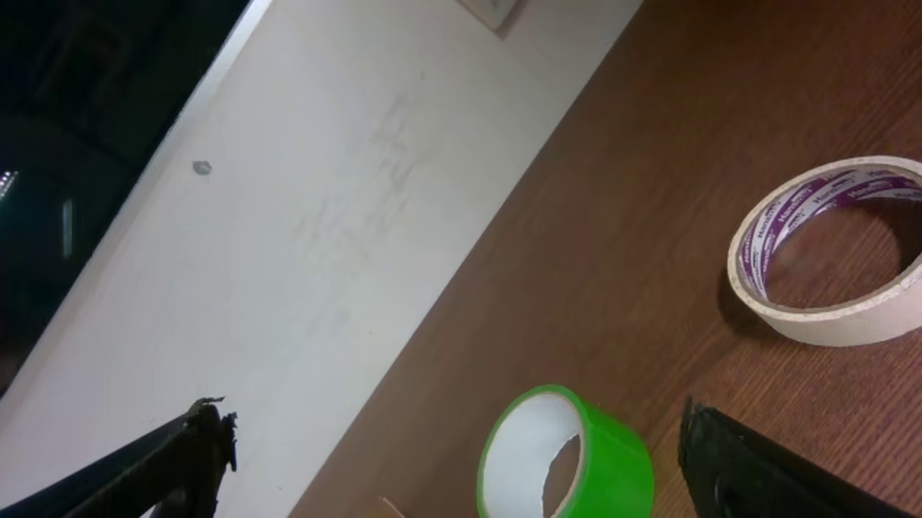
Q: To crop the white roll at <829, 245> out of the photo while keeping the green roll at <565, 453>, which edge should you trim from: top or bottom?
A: Top
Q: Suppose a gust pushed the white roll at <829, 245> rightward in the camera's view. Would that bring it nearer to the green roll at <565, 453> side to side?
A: No
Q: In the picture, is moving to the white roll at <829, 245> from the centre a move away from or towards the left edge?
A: Away from
